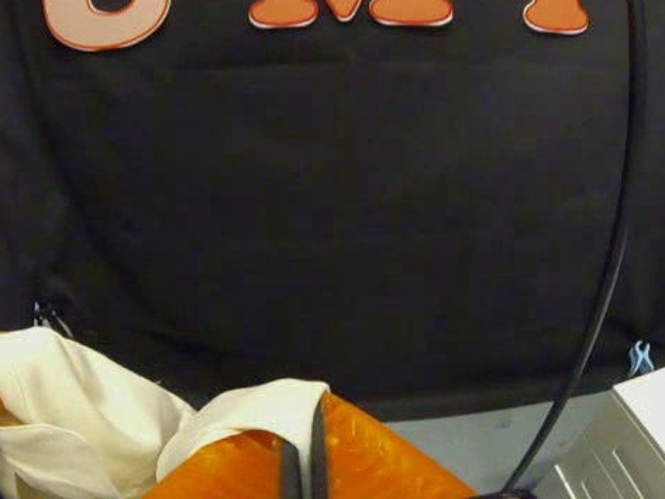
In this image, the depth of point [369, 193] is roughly 883 millimeters.
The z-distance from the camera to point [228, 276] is 960 millimeters.
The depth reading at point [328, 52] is 751 millimeters.
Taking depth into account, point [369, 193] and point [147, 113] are 476 millimeters apart.
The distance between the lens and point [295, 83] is 775 millimeters.
